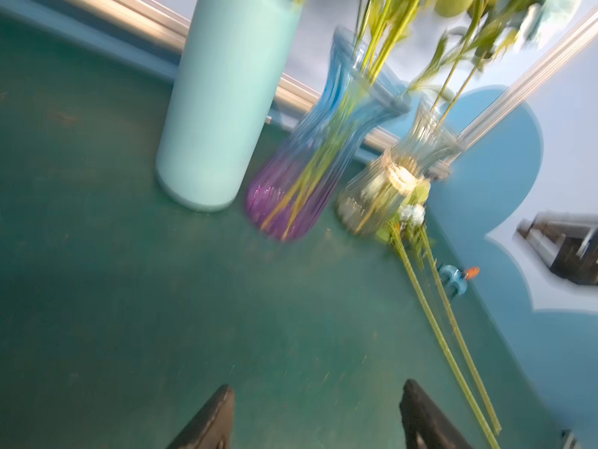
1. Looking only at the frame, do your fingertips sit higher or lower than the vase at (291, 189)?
lower
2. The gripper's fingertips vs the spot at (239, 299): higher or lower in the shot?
lower
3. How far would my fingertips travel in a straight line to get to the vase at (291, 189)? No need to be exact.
0.22 m
